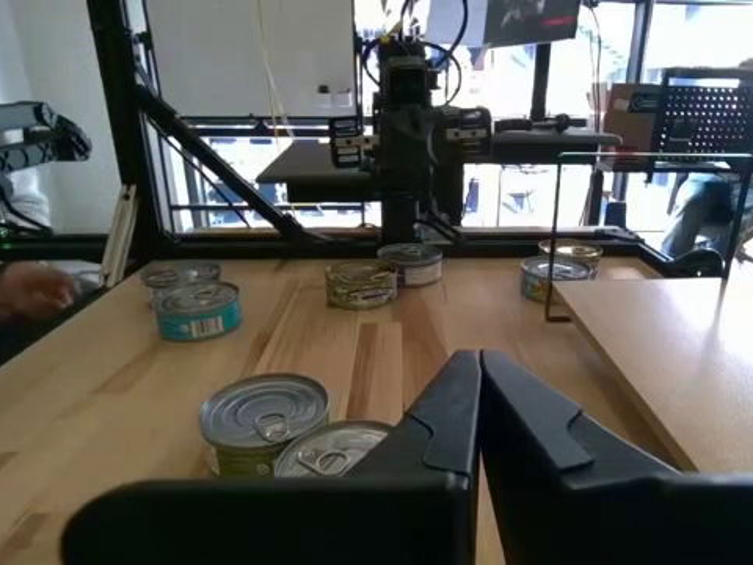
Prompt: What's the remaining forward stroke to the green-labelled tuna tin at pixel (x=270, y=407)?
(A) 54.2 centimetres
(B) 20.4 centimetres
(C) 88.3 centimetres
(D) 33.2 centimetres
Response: B

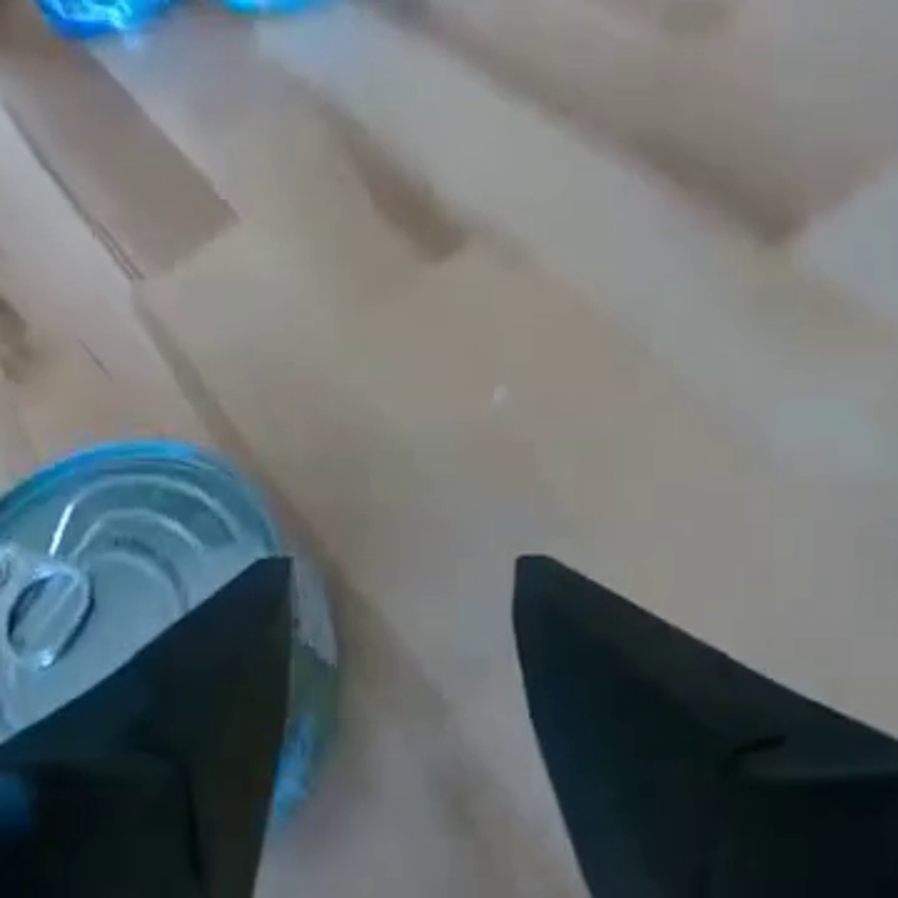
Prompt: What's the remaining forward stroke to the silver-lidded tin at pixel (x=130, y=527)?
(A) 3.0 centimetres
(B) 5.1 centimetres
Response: B

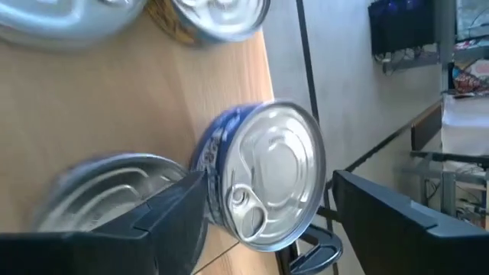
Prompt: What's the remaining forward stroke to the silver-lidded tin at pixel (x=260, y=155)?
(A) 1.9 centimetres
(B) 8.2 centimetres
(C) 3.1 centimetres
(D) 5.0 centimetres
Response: C

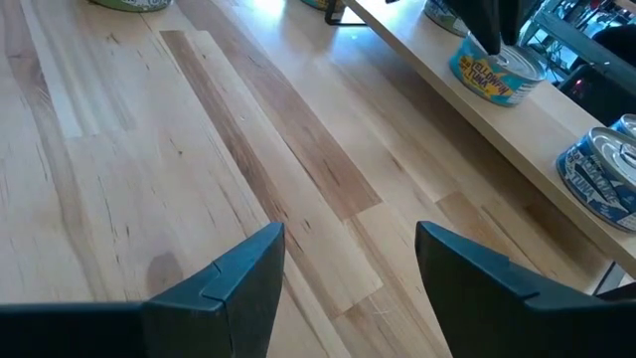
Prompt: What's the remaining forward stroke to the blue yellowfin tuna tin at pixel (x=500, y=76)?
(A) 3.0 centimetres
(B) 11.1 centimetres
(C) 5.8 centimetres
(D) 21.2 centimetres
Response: D

